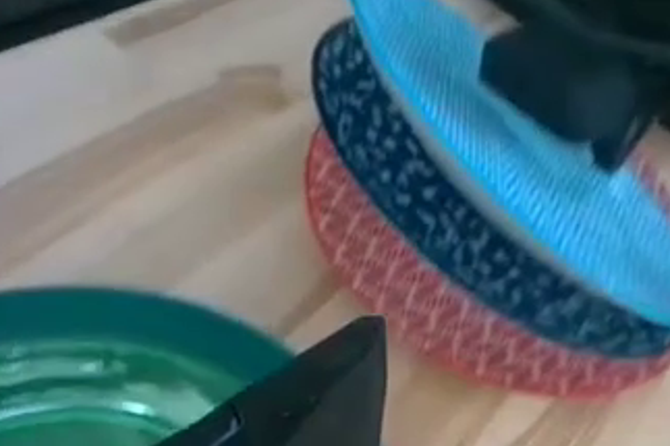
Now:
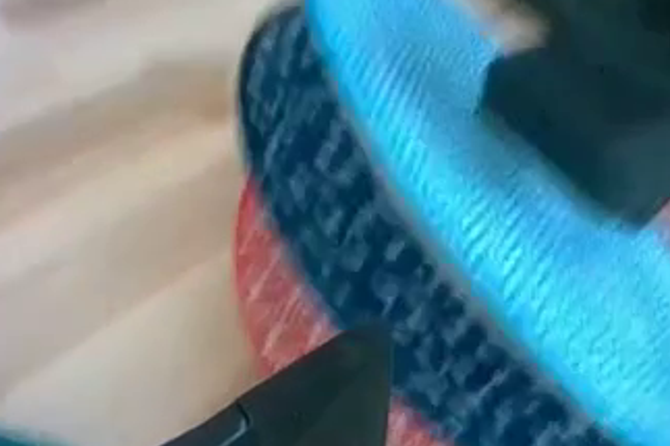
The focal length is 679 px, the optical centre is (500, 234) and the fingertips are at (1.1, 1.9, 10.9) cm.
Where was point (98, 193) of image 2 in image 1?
[203, 162]
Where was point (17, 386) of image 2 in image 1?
[174, 287]
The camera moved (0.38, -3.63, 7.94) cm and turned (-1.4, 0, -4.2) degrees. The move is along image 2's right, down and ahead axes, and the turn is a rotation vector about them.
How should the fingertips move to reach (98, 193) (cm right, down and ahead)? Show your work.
Same point in image 1: (203, 162)
Lens distortion: small
Without the rotation = (203, 162) rotated by (1.4, 0, 4.2) degrees = (209, 124)
Shift in x = 209 - 98 = 111 px
Pixels from centre = 209 - 500 = -291 px
Depth = (focal length * move right - pixels from centre * move ahead) / shift = (679 * 0.38 - (-291) * 7.94) / 111 = (258.02 - (-2310.54)) / 111 = 2568.56 / 111 = 23.1 cm
Right of the camera ~ -13.8 cm
Down from the camera ~ -1.4 cm
Offset = (right, down, depth) - fingertips = (-13.8, -1.4, 23.1) - (1.1, 1.9, 10.9) = (-14.9, -3.3, 12.2) cm
Between the fingers? no
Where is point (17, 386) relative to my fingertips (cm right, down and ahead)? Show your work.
Same point in image 1: (174, 287)
Lens distortion: small
Without the rotation = (174, 287) rotated by (1.4, 0, 4.2) degrees = (172, 246)
Shift in x = 172 - 17 = 155 px
Pixels from centre = 172 - 500 = -328 px
Depth = (focal length * move right - pixels from centre * move ahead) / shift = (679 * 0.38 - (-328) * 7.94) / 155 = (258.02 - (-2604.32)) / 155 = 2862.34 / 155 = 18.5 cm
Right of the camera ~ -13.3 cm
Down from the camera ~ 4.2 cm
Offset = (right, down, depth) - fingertips = (-13.3, 4.2, 18.5) - (1.1, 1.9, 10.9) = (-14.4, 2.3, 7.6) cm
Between the fingers? no
